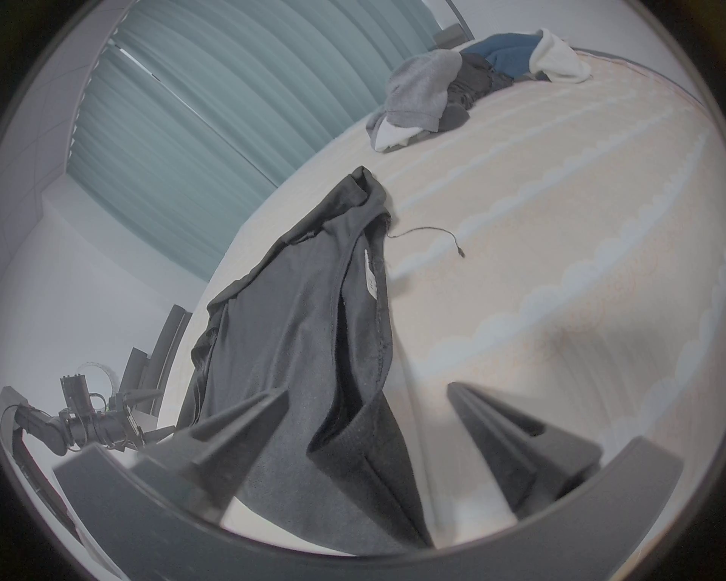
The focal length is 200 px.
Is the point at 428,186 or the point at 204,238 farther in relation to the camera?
the point at 204,238

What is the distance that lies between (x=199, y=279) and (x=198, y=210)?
101.3cm

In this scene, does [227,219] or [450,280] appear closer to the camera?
[450,280]

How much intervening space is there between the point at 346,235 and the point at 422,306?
0.115 meters

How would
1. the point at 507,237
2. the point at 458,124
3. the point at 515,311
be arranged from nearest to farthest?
1. the point at 515,311
2. the point at 507,237
3. the point at 458,124

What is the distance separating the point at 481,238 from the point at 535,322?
0.066 m

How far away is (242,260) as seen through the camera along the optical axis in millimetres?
540

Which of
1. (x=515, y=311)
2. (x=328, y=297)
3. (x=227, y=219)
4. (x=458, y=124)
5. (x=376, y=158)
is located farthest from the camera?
(x=227, y=219)

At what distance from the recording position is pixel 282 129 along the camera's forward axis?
1.081m

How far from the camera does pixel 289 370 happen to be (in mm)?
156

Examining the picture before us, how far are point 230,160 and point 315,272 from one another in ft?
5.565

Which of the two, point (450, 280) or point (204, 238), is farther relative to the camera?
point (204, 238)

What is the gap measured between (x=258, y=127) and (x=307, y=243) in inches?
58.67

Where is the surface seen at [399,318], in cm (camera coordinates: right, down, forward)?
(2.5, 1.8, 12.7)

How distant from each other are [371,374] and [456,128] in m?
0.334

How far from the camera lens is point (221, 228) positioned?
161.8 cm

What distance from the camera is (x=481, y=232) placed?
0.121 m

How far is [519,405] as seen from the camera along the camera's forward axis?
0.065 m

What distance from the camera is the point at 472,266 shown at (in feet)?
0.375

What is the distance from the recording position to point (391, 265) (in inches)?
6.14

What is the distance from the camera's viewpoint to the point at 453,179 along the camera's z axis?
16.5 centimetres

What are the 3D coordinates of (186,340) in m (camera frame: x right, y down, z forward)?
(-0.676, 0.193, 0.587)

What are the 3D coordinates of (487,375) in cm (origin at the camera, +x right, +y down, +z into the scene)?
(6.0, 4.1, 8.0)
